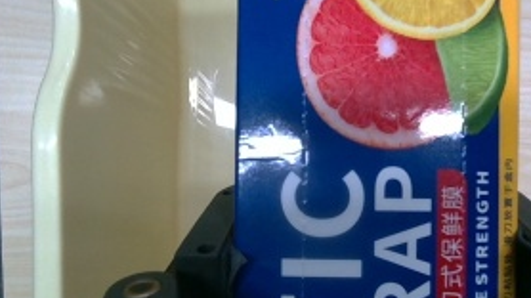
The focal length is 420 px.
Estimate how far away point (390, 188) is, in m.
0.08
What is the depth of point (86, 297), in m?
0.17
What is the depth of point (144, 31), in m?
0.23
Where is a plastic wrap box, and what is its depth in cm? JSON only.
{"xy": [367, 243], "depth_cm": 7.8}
